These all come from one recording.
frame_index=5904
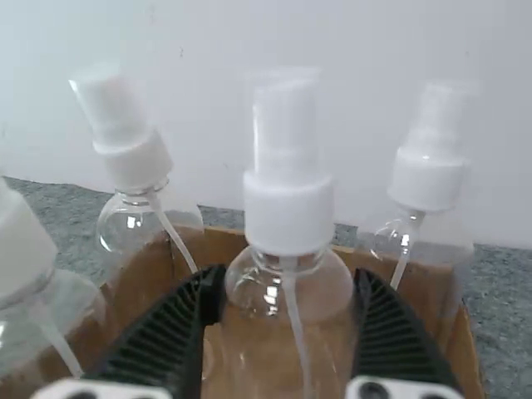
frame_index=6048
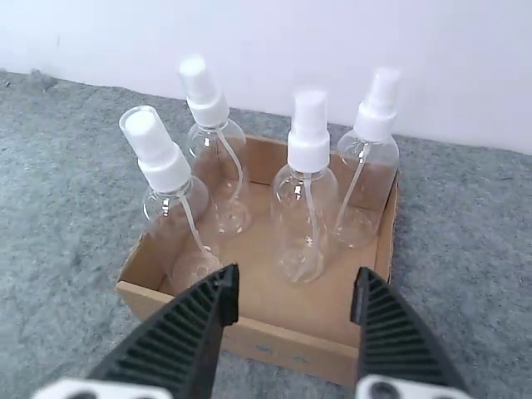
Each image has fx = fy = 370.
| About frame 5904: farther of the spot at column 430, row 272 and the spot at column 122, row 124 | the spot at column 430, row 272 |
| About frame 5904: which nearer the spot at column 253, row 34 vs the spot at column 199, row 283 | the spot at column 199, row 283 |
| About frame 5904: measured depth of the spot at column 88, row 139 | 35.2 cm |
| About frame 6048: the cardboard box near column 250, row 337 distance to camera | 21.4 cm |
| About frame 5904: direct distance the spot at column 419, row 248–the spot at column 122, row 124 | 12.0 cm |
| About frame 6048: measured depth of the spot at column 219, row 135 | 25.1 cm |
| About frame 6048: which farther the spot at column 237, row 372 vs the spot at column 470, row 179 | the spot at column 470, row 179 |
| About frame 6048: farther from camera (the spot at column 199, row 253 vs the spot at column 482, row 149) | the spot at column 482, row 149 |
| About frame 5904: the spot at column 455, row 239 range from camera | 28.5 cm |
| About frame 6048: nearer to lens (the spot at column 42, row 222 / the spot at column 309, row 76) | the spot at column 42, row 222 |
